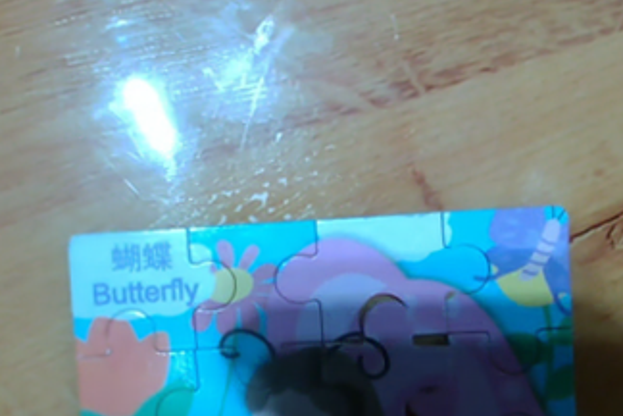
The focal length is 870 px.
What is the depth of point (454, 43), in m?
0.211
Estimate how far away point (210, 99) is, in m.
0.211
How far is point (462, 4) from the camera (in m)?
0.210
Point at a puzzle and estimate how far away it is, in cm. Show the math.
Pixel: (295, 345)
Edges: (79, 385), (572, 354)
Size in the image = sqrt((572 - 79)**2 + (385 - 354)**2) = 494 px
True size ~ 12.1 cm
Distance from the camera = focal length * true size / size in the image = 870 * 12.1 / 494 = 21.3 cm
